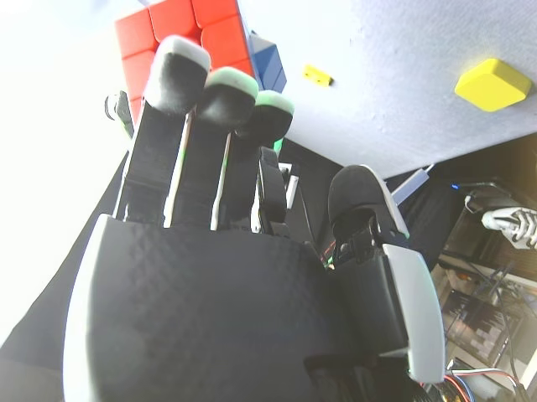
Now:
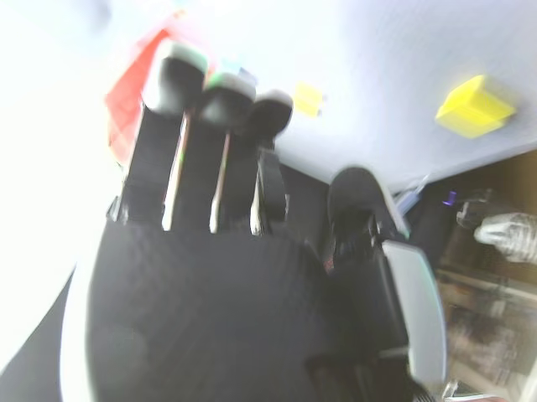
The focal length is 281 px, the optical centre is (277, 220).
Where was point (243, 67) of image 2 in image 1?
[256, 31]
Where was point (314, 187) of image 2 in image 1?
[320, 165]
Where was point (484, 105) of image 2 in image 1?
[507, 74]
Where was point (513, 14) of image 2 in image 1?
out of view
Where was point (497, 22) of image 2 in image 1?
out of view
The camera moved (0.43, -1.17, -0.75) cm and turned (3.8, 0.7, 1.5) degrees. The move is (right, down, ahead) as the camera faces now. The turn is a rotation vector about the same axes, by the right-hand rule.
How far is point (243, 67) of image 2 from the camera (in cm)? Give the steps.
In image 1: (256, 31)
Lens distortion: small
With the camera's turn undone = (256, 31) rotated by (-3.8, -0.7, -1.5) degrees = (249, 57)
Disparity in y = 57 − 67 = -10 px
Pixels from centre = 57 − 220 = -163 px
Depth = (focal length × move down − pixels from centre × move ahead) / disparity = (281 × (-1.17) − (-163) × (-0.75)) / (-10) = (-328.77 − 122.25) / (-10) = -451.02 / (-10) = 45.1 cm
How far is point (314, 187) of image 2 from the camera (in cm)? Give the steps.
In image 1: (320, 165)
Lens distortion: small
With the camera's turn undone = (320, 165) rotated by (-3.8, -0.7, -1.5) degrees = (315, 183)
Disparity in y = 183 − 187 = -4 px, too small to triangulate
Estimated depth ≈ 111.6 cm
